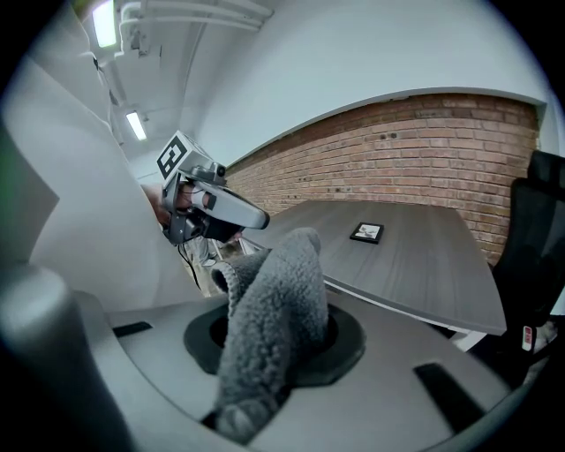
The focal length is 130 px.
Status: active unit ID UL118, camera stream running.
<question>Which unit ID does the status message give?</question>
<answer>UL118</answer>
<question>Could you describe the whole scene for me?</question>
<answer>This is an indoor room with a brick and white wall, long ceiling lights and a wood-grain table with a small dark-framed item on it. A fuzzy grey piece of fabric sits in the foreground, and a black chair is on the right. On the left, a hand holds a grey device with a black-and-white square marker on it.</answer>
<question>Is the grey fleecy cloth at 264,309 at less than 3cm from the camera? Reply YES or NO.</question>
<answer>NO.</answer>
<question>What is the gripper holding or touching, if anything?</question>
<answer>A fuzzy grey cloth, it seems</answer>
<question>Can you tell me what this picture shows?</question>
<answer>A wide-angle view from a gripper's camera shows a fuzzy grey cloth up close, with a table and a brick wall behind it.</answer>
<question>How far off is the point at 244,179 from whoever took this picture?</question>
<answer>About 219.4cm.</answer>
